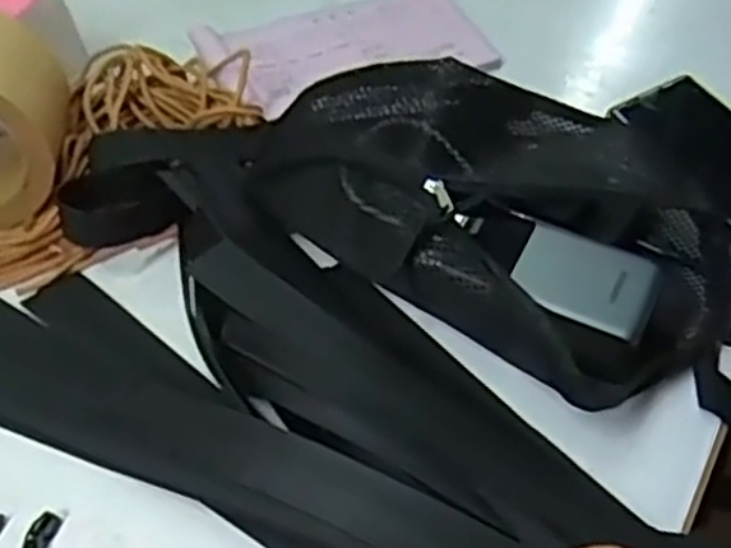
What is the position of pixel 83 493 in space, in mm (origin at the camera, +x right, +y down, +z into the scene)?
(-132, 107, 449)

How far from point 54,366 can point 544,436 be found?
0.848 ft

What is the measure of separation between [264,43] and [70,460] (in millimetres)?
329

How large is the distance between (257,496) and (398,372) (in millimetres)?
94

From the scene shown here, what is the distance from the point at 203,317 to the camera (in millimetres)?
473

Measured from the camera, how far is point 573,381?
43.2cm

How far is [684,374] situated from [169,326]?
283 millimetres

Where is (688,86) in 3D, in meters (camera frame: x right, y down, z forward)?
(0.223, -0.129, 0.587)

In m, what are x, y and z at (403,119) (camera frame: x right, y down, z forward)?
(0.027, -0.093, 0.544)

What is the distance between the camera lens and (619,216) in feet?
1.562

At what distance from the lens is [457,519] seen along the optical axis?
0.393 metres

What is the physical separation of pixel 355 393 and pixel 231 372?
6.5 cm

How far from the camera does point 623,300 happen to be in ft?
1.426

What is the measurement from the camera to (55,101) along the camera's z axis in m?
0.557

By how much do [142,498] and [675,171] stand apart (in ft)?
1.153

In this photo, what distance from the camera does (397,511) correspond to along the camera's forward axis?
0.394m

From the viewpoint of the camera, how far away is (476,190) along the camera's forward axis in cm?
47.2

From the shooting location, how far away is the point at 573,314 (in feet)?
1.431
